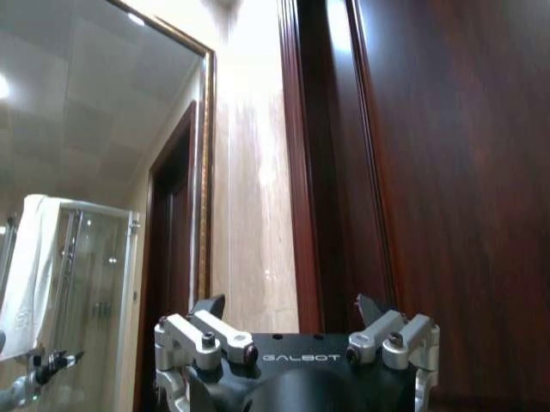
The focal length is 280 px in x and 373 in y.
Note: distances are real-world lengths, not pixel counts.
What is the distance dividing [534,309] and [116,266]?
6.158 feet

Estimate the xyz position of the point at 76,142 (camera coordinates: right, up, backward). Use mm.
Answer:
(-1102, 274, -1516)

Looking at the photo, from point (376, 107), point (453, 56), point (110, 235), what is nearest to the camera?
point (453, 56)

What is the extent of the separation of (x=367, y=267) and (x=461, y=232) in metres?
0.215

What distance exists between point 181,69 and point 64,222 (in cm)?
93.2

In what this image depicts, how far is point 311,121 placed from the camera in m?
0.833

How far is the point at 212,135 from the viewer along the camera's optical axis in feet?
3.687

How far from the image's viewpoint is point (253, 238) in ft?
3.049

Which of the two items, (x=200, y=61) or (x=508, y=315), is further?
(x=200, y=61)

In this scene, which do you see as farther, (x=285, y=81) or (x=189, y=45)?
(x=189, y=45)

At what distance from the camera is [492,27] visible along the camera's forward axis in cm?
53.7

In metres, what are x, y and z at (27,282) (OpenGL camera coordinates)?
(-1.284, -0.284, -1.421)

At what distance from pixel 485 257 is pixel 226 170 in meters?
0.879

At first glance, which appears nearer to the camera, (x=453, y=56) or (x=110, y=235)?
(x=453, y=56)

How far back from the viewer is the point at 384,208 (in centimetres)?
67.4

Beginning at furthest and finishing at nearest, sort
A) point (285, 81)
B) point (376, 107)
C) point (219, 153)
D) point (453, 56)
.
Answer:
point (219, 153) → point (285, 81) → point (376, 107) → point (453, 56)

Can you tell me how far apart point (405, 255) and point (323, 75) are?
0.509 meters

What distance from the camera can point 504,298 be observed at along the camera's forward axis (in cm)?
46.9

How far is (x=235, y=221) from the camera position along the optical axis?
103.0 cm

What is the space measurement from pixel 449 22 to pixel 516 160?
27.2cm

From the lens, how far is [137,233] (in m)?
1.773

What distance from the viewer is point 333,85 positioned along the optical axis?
2.848 feet

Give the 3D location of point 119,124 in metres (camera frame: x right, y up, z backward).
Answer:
(-0.892, 0.358, -1.562)
